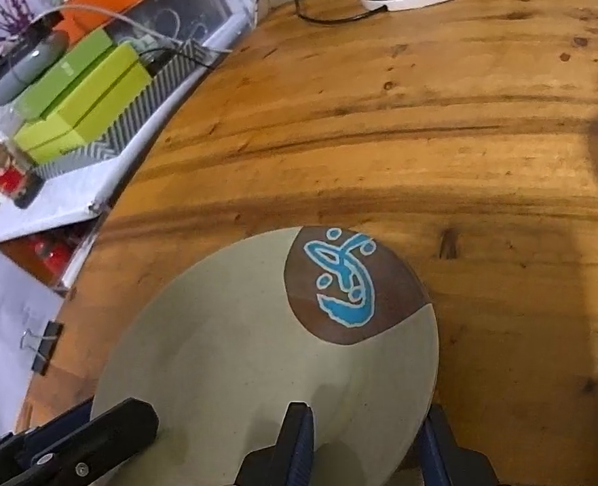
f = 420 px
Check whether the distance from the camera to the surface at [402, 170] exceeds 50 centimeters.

no

